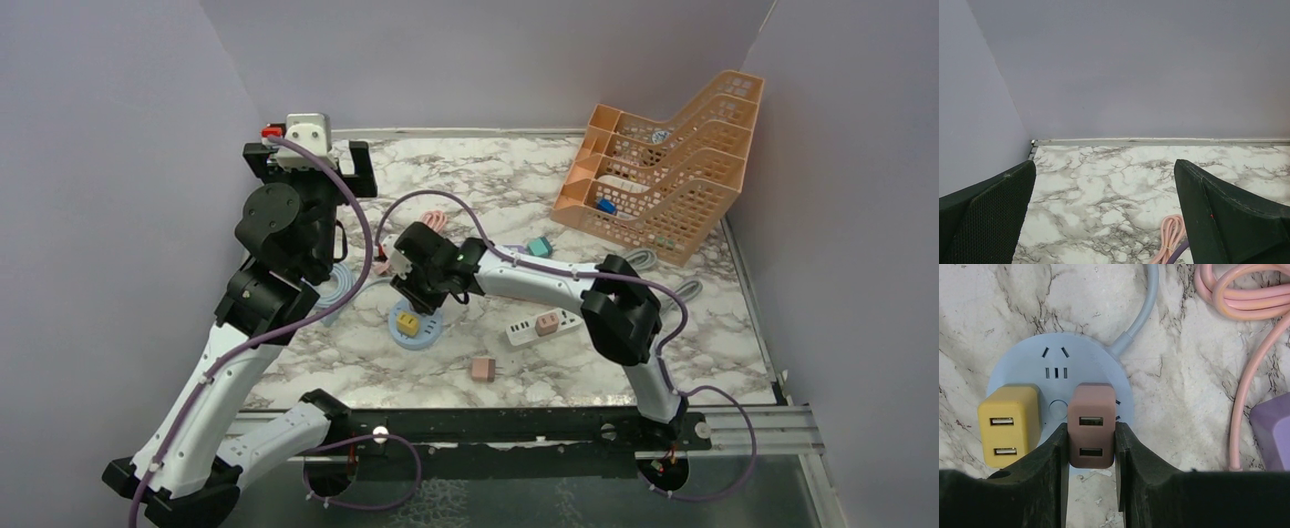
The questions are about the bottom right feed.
More than 50 mm wide: is that true of the brown plug at x=1091, y=401? Yes or no?
=> no
how big is the brown plug at x=1091, y=401 lengthwise
In millimetres, please. Reply in plain English.
=> The overall length of the brown plug at x=1091, y=401 works out to 53 mm.
I want to know how far the brown plug at x=1091, y=401 is from the yellow adapter at x=1009, y=423. In millimetres, please. Reply in plain English.
=> As the crow flies, the brown plug at x=1091, y=401 to the yellow adapter at x=1009, y=423 is 49 mm.
